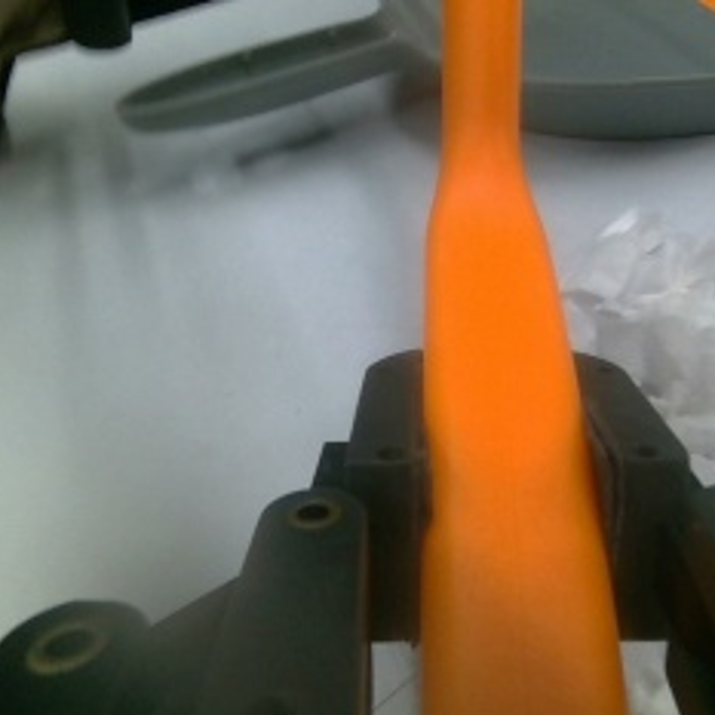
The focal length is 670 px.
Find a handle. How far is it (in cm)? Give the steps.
Location: (289, 69)
Edge pixels: (124, 118), (401, 39)
Span in pixels = sqrt((401 - 124)^2 + (118 - 39)^2) = 288 px
Actual span: about 10.3 cm
Distance from the camera = focal length * actual span / span in pixels = 670 * 10.3 / 288 = 24.0 cm
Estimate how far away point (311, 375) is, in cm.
19.2
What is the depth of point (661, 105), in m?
0.222
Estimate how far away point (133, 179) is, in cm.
27.6
